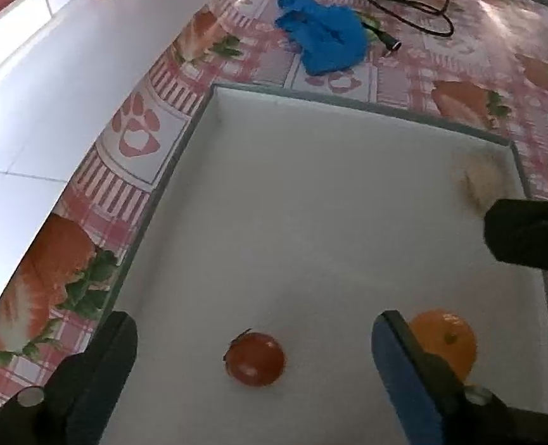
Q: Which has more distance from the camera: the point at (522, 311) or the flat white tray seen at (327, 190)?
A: flat white tray seen at (327, 190)
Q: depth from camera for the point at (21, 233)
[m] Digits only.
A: 0.84
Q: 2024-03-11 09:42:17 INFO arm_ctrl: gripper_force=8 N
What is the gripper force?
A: The gripper force is 8 N.
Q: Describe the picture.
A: A dark gripper is over a white tray holding a small round red item and a round orange one, on a patterned tablecloth with a blue crumpled item and a black cable behind.
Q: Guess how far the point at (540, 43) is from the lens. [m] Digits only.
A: 0.40
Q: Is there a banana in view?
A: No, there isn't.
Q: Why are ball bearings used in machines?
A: They reduce friction between moving parts so that they turn smoothly.
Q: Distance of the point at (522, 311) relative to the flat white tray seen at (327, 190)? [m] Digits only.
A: 0.14
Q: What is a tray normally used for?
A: Holding or carrying things
